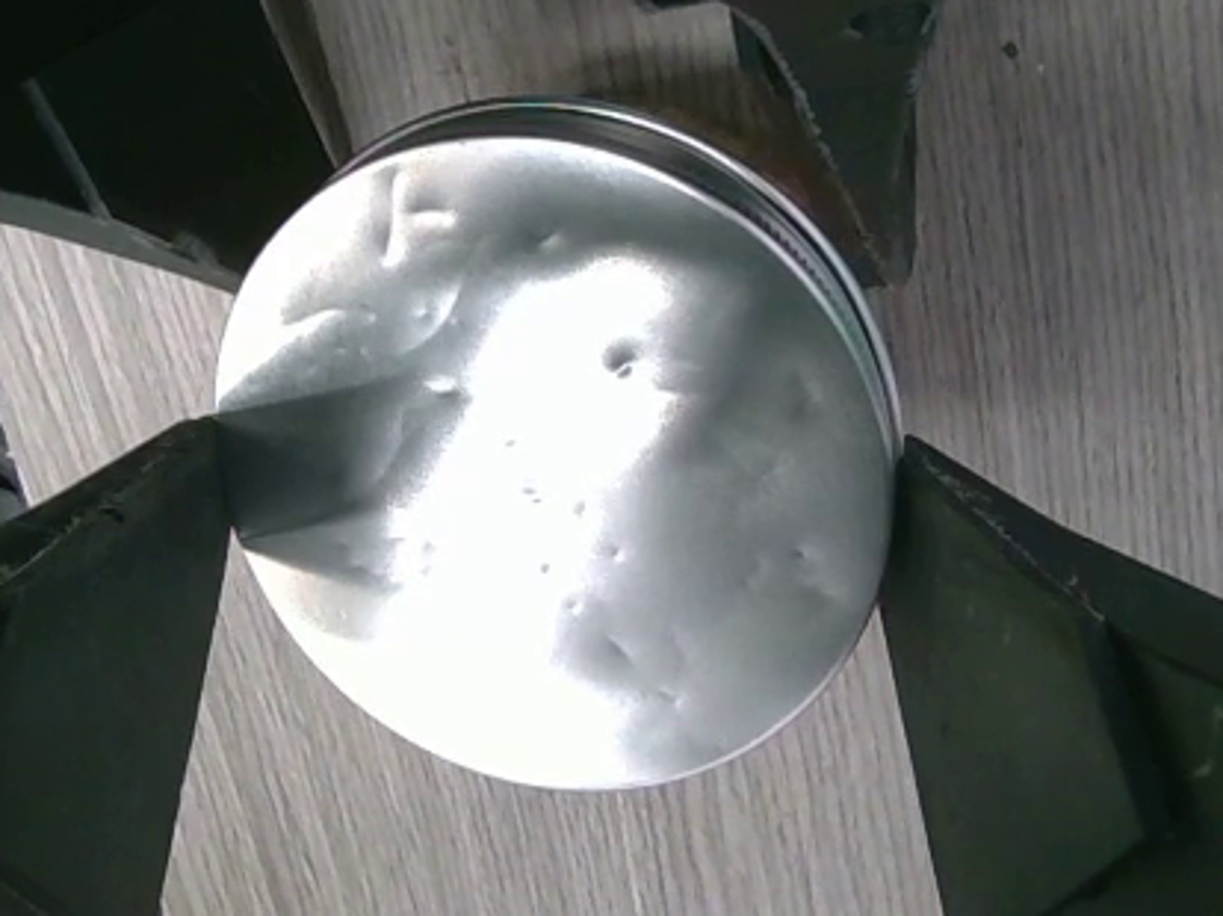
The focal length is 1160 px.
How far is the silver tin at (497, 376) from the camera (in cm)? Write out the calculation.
Physical size ≈ 7.9 cm
Edges: (317, 196), (814, 693)
Apparent size = √((814 - 317)² + (693 - 196)²) = 703 px
Distance from the camera = focal length × physical size / apparent size = 1160 × 7.9 / 703 = 13.0 cm
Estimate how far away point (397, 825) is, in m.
0.25
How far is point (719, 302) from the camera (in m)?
0.12
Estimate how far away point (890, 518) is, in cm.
12.3
